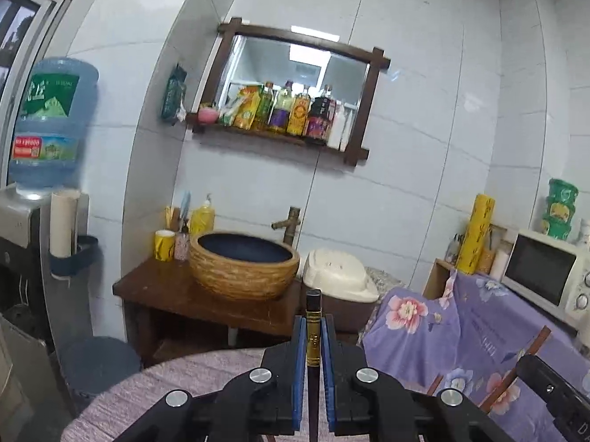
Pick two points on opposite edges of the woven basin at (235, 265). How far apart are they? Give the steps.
Physical size ≈ 33.6 cm
Edge pixels: (189, 260), (295, 272)
Apparent size = √((295 − 189)² + (272 − 260)²) = 107 px
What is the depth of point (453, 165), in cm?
116.8
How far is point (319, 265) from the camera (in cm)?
77.0
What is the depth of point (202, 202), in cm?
109.4
